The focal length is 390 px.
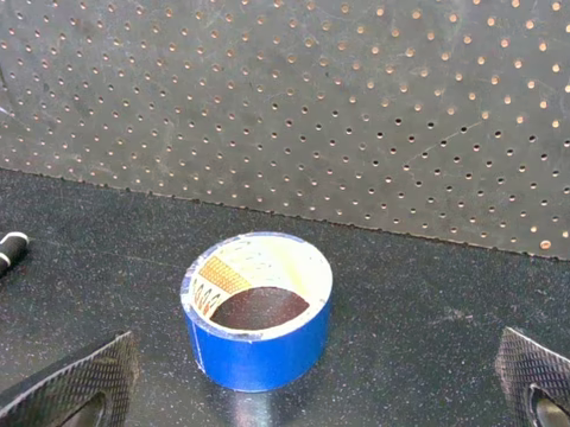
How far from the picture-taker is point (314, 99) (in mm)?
313

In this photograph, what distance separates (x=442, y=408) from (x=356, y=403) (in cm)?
4.9

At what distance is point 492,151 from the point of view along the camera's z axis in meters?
0.289

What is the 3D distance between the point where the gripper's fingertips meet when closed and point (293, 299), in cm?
18.5

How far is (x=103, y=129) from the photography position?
0.387m

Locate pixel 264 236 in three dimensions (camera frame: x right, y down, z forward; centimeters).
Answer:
(-1.3, 1.6, 26.5)

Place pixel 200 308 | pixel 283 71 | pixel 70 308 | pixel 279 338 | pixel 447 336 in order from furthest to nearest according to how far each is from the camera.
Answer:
pixel 283 71 → pixel 70 308 → pixel 447 336 → pixel 200 308 → pixel 279 338

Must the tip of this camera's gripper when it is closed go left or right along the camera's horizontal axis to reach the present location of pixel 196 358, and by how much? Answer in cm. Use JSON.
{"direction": "left", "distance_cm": 6.2}

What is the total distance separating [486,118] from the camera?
280mm

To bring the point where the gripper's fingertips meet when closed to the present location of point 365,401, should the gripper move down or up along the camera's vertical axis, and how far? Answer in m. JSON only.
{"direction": "down", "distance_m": 0.077}

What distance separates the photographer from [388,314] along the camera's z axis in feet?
0.886

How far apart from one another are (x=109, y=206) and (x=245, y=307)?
0.626 feet

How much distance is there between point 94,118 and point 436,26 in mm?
312

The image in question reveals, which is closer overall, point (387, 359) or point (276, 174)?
point (387, 359)

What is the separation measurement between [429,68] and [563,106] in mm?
99

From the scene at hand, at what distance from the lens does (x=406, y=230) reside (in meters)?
0.341

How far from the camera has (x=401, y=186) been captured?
1.063 ft

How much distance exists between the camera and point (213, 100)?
1.115 feet

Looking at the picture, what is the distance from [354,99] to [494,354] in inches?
8.22

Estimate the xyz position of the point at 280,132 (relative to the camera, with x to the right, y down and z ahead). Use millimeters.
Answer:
(-3, -69, 334)

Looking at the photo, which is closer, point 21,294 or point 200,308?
point 200,308

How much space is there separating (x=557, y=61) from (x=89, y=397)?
1.035ft

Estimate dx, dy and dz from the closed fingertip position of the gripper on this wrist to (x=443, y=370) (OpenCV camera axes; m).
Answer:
(0.090, 0.067, 0.134)

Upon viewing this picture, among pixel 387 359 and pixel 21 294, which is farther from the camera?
pixel 21 294

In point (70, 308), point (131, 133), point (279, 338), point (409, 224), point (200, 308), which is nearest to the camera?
point (279, 338)

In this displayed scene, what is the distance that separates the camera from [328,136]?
324 millimetres

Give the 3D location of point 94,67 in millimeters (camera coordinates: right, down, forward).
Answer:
(-167, -130, 359)
